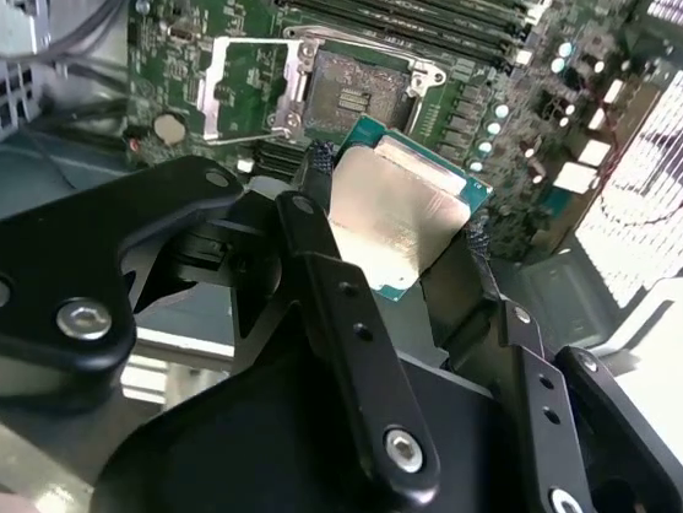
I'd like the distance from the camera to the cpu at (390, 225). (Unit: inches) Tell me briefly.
From the viewpoint of this photo, the cpu at (390, 225) is 5.8in away.
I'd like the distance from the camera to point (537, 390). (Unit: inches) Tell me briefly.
From the viewpoint of this photo, point (537, 390) is 3.5in away.
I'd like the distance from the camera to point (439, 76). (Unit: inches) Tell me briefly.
From the viewpoint of this photo, point (439, 76) is 11.8in away.
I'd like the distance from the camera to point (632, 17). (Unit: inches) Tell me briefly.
From the viewpoint of this photo, point (632, 17) is 10.7in away.
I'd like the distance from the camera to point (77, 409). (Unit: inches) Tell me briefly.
From the viewpoint of this photo, point (77, 409) is 2.4in away.
